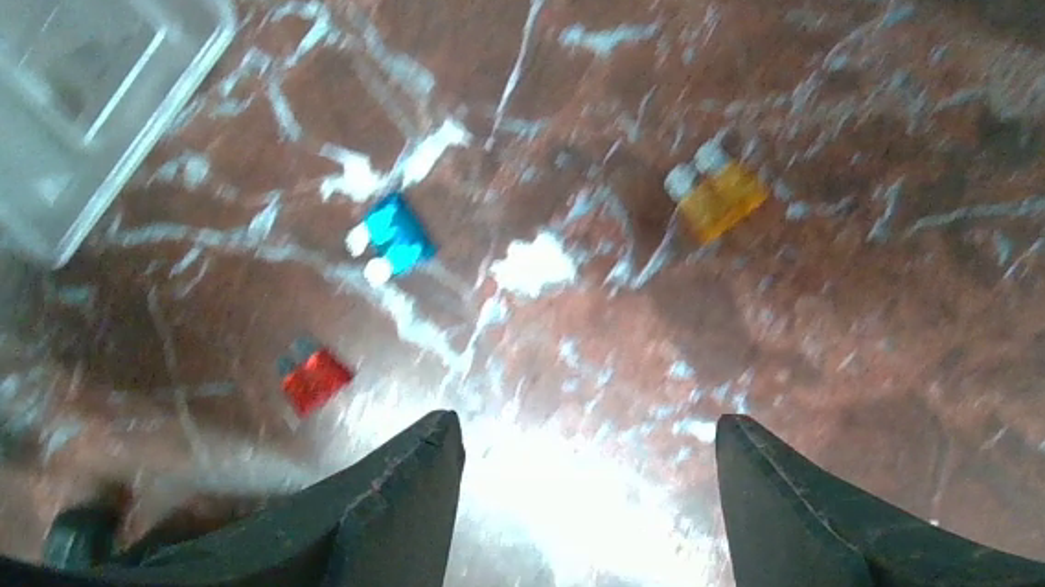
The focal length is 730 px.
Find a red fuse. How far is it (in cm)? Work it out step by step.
Location: (313, 374)
Edges: (289, 352), (329, 398)
Span in the image = sqrt((329 - 289)^2 + (398 - 352)^2) = 61 px
Real span ≈ 1.8 cm
Distance from the camera = focal length * real span / span in the image = 730 * 1.8 / 61 = 21.5 cm
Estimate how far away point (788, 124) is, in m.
0.166
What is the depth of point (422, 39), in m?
0.173
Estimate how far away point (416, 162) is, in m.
0.182
